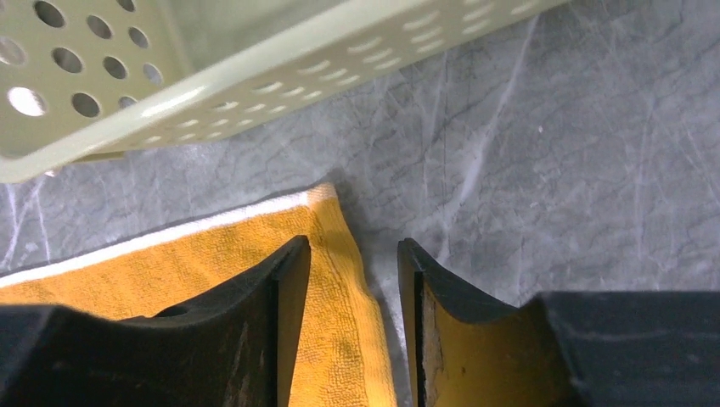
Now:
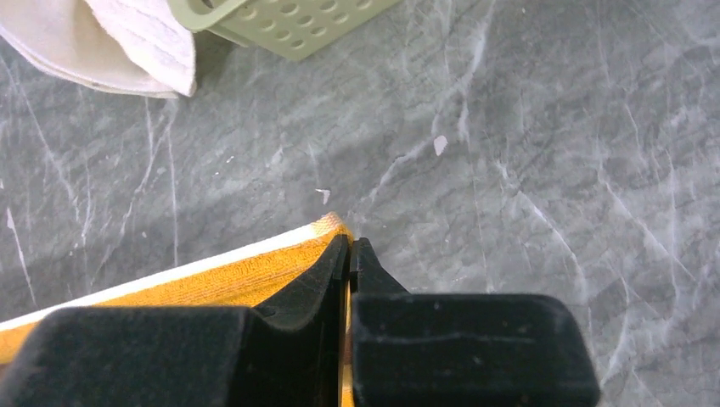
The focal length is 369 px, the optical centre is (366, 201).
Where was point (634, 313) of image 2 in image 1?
out of view
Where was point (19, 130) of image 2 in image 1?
out of view
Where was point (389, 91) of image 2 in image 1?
[343, 204]
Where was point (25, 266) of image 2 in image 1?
out of view
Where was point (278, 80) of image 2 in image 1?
[188, 157]
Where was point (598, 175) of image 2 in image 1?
hidden
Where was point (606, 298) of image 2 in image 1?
out of view
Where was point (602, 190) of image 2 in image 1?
hidden
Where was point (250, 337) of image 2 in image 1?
on the gripper
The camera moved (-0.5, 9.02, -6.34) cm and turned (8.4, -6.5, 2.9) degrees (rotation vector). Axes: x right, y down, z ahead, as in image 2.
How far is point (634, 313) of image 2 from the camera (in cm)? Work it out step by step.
Match in image 1: out of view, so can't triangulate
Estimated depth ≈ 18.0 cm
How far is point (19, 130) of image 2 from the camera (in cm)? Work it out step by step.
Match in image 1: out of view, so can't triangulate
Estimated depth ≈ 34.5 cm
